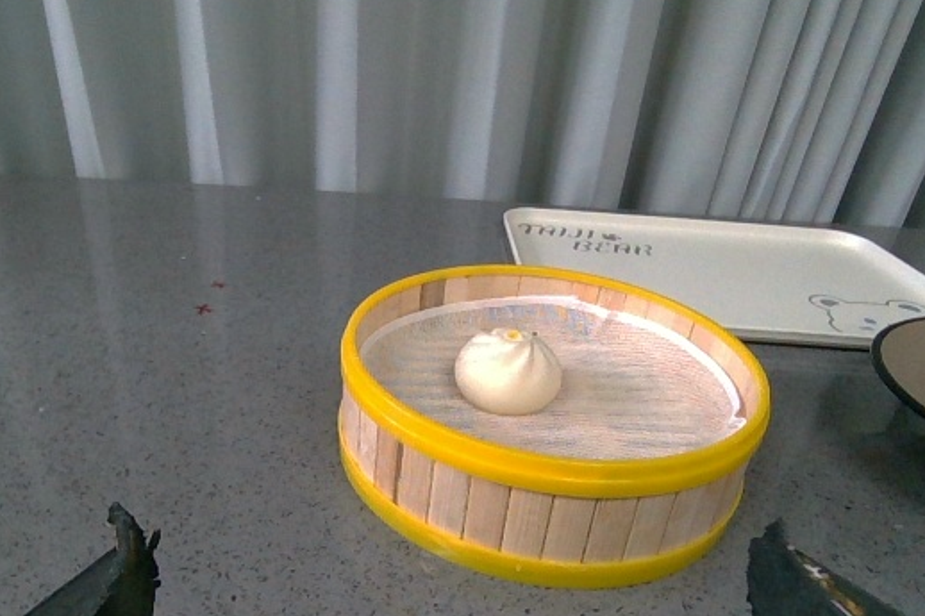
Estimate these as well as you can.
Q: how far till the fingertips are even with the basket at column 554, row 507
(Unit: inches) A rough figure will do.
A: Roughly 6 inches ahead of the tips.
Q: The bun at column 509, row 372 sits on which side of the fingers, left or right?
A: Easy: right.
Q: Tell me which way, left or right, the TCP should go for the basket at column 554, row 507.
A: The basket at column 554, row 507? right.
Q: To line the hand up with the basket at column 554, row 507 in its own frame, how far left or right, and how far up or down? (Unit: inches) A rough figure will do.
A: Move the gripper 2 inches to the right and 4 inches down.
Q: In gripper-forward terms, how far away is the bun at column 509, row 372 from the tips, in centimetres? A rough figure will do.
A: Still 25 centimetres.
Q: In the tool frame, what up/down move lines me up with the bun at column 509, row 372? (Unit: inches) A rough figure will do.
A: In the gripper's frame, the vertical correction needed to align with the bun at column 509, row 372 is 4 inches down.
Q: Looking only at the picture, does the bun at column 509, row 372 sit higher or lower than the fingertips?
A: The bun at column 509, row 372 is higher in the picture.
